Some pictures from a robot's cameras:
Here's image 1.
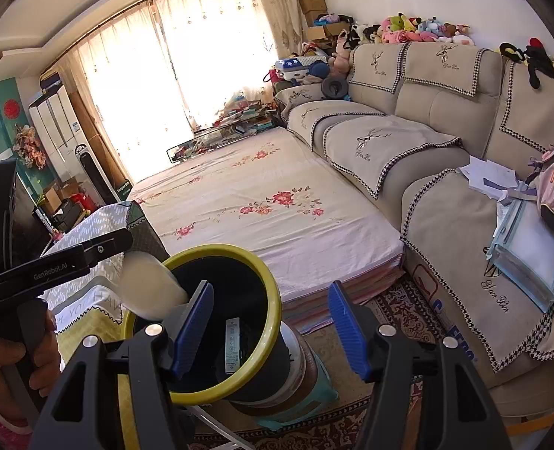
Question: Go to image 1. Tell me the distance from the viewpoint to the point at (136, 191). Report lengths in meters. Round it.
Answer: About 2.1 m

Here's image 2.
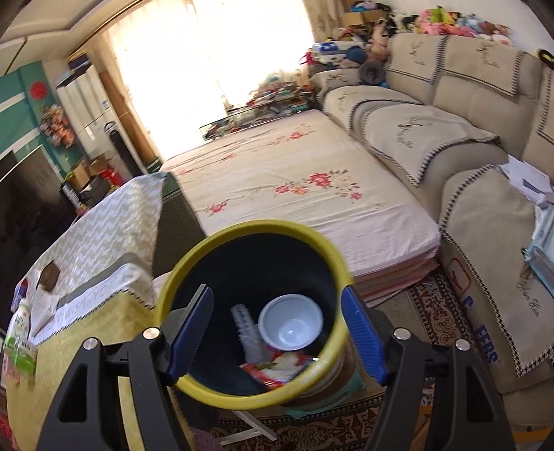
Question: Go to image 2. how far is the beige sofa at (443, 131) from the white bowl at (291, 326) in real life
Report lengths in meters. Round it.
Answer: About 1.0 m

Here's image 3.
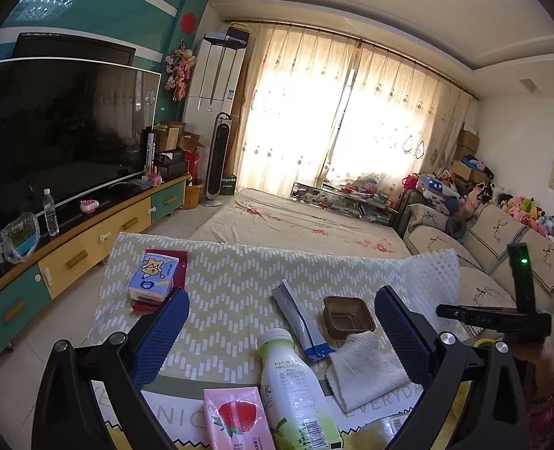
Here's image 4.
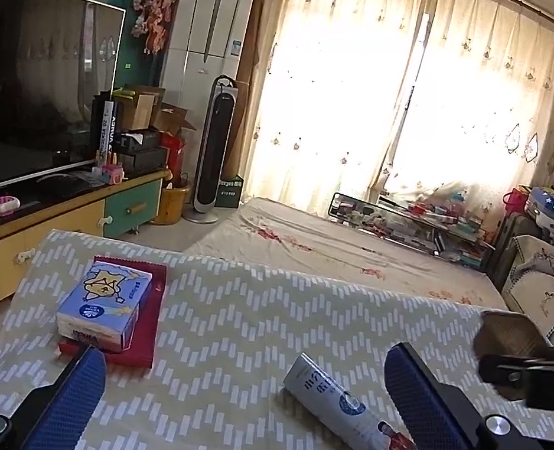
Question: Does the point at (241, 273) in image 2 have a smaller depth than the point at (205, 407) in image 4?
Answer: No

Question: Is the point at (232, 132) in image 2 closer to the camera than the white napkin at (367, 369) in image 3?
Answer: No

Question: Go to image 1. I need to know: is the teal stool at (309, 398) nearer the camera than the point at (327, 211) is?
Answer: Yes

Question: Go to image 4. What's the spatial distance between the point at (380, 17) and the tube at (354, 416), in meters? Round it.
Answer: About 2.9 m

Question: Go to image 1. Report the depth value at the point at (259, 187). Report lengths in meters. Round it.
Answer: About 1.4 m

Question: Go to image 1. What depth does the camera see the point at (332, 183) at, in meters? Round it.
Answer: About 1.3 m

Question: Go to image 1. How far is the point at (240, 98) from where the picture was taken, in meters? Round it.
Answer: About 2.4 m

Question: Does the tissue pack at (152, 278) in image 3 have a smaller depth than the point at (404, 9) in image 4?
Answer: Yes

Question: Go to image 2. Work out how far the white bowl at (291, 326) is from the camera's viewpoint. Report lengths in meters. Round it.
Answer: About 0.3 m

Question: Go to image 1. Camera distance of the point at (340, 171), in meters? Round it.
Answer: About 1.3 m

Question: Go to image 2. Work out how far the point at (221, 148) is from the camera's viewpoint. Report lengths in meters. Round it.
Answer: About 2.0 m

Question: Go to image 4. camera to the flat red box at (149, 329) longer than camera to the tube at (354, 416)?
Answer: Yes

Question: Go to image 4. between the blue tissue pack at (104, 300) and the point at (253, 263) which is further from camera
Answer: The point at (253, 263)

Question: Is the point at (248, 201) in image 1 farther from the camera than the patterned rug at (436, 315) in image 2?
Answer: Yes

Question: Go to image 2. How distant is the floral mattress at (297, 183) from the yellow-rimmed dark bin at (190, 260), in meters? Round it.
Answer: About 1.0 m

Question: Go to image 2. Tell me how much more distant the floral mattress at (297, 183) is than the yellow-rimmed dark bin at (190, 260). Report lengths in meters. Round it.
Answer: About 0.9 m

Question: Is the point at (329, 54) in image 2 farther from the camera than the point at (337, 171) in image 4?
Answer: No

